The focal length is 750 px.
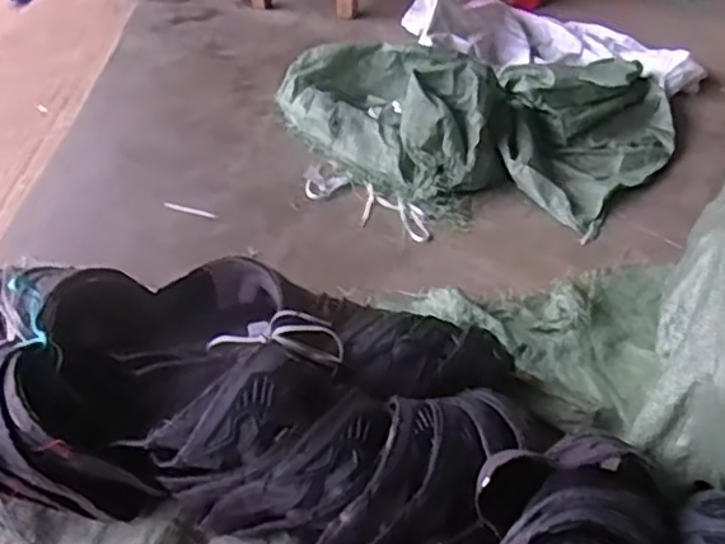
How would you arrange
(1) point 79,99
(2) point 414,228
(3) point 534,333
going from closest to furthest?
(3) point 534,333, (2) point 414,228, (1) point 79,99

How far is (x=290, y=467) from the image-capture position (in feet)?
2.420

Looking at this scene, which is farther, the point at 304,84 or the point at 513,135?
the point at 304,84

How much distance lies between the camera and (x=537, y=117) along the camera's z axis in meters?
1.488

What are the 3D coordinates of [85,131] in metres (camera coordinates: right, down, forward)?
(-0.593, -0.301, 1.598)

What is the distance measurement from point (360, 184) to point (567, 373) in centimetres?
57.3

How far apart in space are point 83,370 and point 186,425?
0.223m

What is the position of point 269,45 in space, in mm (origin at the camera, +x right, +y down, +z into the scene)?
(-260, -631, 2072)

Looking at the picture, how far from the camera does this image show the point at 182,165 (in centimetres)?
151.9

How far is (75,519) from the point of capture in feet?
2.908

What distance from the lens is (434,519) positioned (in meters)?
0.750

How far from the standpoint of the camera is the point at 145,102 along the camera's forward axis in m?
1.711

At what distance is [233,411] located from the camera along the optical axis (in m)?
0.735

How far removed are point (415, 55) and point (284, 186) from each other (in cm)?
48.9

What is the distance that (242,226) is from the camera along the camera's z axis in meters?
1.354

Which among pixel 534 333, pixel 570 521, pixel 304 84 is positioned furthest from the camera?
pixel 304 84

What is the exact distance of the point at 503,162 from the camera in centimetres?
140.3

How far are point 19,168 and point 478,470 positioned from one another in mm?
1231

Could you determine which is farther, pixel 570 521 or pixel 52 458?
pixel 52 458

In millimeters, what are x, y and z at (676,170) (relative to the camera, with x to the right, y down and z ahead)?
(610, -197, 1450)

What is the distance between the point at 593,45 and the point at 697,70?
0.295 meters

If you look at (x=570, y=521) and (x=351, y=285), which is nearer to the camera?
(x=570, y=521)

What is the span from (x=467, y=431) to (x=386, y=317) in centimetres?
19.2
